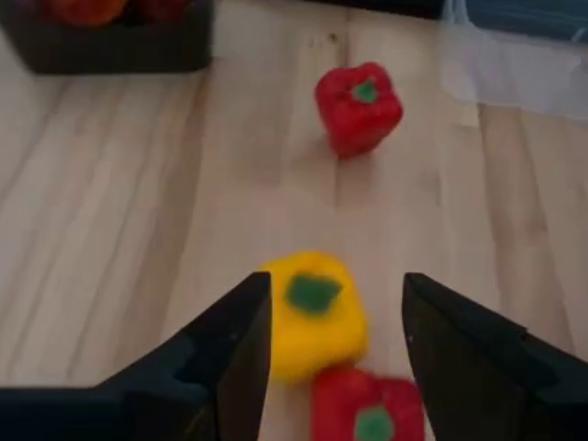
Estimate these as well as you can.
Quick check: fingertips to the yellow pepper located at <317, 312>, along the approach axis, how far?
12.9 cm
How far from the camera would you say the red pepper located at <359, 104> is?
35.8 cm
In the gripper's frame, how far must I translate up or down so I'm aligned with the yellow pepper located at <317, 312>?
Down 8.3 cm
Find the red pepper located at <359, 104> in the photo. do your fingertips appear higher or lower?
Lower
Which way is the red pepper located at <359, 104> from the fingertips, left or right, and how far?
Right 3.4 cm
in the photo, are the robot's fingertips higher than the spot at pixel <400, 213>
No
